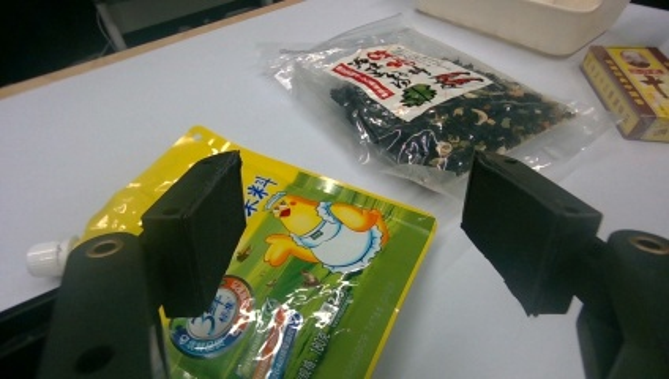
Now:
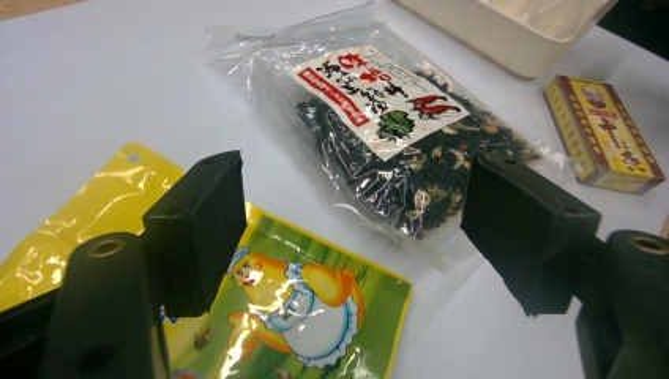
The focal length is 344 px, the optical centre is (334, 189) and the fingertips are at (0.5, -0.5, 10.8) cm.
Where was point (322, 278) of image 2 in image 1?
[350, 213]
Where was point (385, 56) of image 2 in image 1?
[411, 50]
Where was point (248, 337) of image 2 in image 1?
[281, 251]
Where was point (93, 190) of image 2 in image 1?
[168, 159]
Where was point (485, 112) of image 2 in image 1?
[511, 82]
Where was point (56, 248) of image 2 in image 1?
[138, 202]
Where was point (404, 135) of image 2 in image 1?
[426, 100]
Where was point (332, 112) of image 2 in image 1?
[360, 91]
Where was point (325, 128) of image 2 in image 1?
[354, 103]
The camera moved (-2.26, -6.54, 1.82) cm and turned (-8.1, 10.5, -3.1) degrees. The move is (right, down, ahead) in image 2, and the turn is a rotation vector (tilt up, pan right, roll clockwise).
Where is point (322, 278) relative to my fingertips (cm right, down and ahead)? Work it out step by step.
Match in image 1: (350, 213)
Lens distortion: small
Without the rotation = (350, 213) rotated by (8.1, -10.5, 3.1) degrees = (287, 163)
Parallax in y = 163 - 278 = -115 px
Pixels from centre = 163 - 189 = -26 px
Depth = (focal length * move down - pixels from centre * move ahead) / parallax = (344 * (-6.54) - (-26) * 1.82) / (-115) = (-2249.76 - (-47.32)) / (-115) = -2202.44 / (-115) = 19.2 cm
Right of the camera = (x - centre x) * depth / focal length = (322 - 334) * 19.2 / 344 = -0.7 cm
Down from the camera = (y - centre y) * depth / focal length = (278 - 189) * 19.2 / 344 = 5.0 cm
From the fingertips = (right, down, depth) - fingertips = (-0.7, 5.0, 19.2) - (0.5, -0.5, 10.8) = (-1.2, 5.5, 8.4) cm
Between the fingers? no
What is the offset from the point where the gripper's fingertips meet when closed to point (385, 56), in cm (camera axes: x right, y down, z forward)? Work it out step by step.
Match in image 1: (411, 50)
Lens distortion: small
Without the rotation = (411, 50) rotated by (8.1, -10.5, 3.1) degrees = (359, -3)
Parallax in y = -3 - 56 = -59 px
Pixels from centre = -3 - 189 = -192 px
Depth = (focal length * move down - pixels from centre * move ahead) / parallax = (344 * (-6.54) - (-192) * 1.82) / (-59) = (-2249.76 - (-349.44)) / (-59) = -1900.32 / (-59) = 32.2 cm
Right of the camera ~ 4.8 cm
Down from the camera ~ -12.6 cm
From the fingertips = (right, down, depth) - fingertips = (4.8, -12.6, 32.2) - (0.5, -0.5, 10.8) = (4.3, -12.1, 21.4) cm
Between the fingers? no
